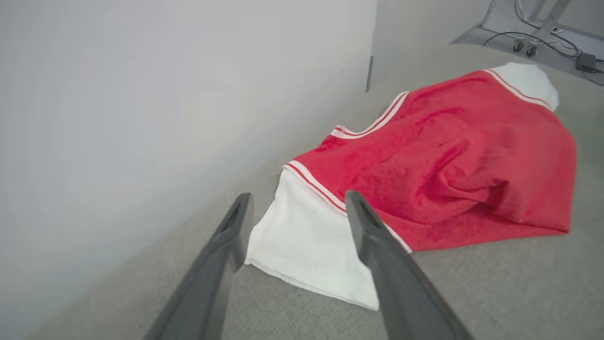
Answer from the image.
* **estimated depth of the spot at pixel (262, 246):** 249 mm
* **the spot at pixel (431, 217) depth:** 235 mm
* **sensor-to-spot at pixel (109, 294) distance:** 231 mm
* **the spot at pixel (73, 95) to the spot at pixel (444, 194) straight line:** 414 mm
